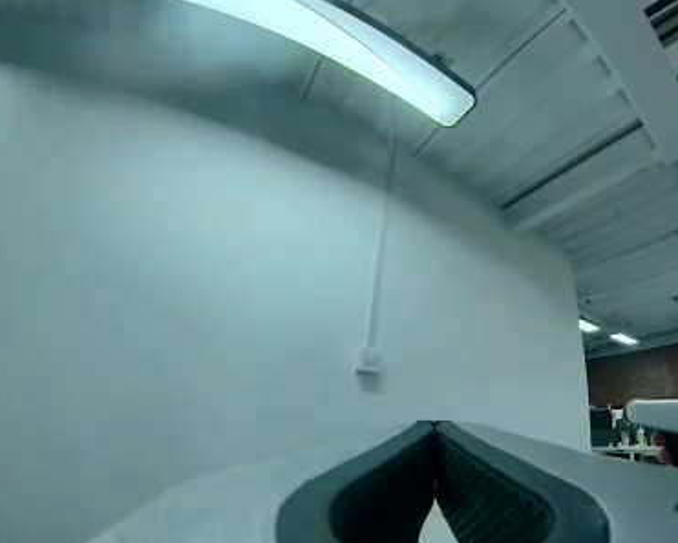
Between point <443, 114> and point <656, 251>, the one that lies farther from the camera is point <656, 251>.
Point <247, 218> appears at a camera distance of 1.12 m.
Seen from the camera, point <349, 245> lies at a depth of 1.23 m.
